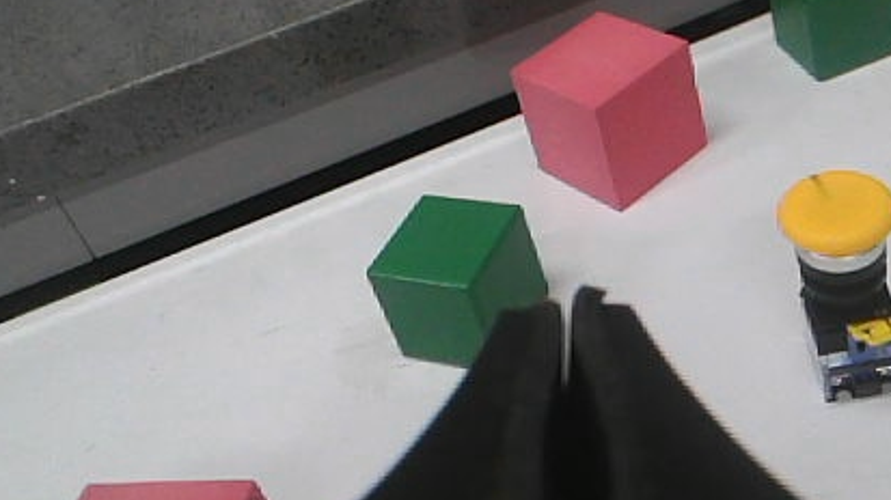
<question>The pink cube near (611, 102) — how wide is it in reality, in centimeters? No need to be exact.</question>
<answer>Approx. 9 cm</answer>
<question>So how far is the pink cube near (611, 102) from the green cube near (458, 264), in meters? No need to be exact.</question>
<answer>Approx. 0.10 m</answer>
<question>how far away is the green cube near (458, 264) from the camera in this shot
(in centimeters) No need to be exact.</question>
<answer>Approx. 41 cm</answer>
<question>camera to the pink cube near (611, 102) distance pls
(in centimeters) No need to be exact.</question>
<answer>Approx. 46 cm</answer>
